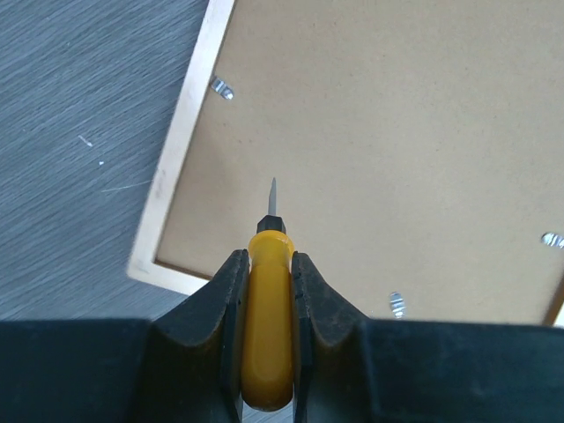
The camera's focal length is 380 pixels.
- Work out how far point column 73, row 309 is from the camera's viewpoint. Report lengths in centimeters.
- 27.5 centimeters
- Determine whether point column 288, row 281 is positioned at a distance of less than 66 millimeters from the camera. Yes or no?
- No
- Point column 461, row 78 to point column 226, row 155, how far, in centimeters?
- 17.8 centimeters
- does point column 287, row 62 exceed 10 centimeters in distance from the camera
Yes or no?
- Yes
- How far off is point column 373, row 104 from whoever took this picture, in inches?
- 10.7 inches
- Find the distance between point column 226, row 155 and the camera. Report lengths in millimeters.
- 266 millimeters
